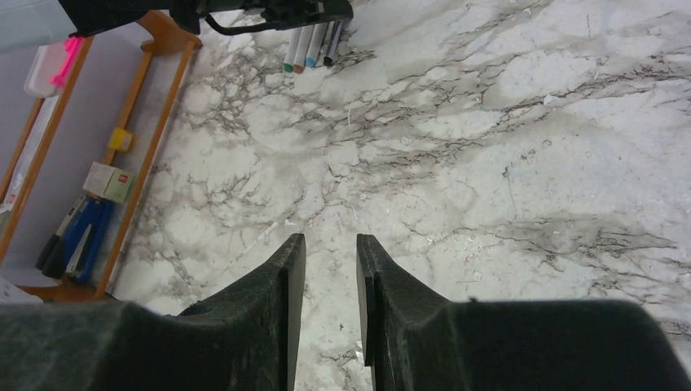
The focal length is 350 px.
what is distance of the point at (510, 174) to the camera Answer: 276 millimeters
what is distance of the small box at (105, 180) to the camera Answer: 607 millimeters
what is distance of the point at (674, 301) to the camera Answer: 204 millimeters
what is distance of the point at (426, 54) to the camera Answer: 353 millimeters
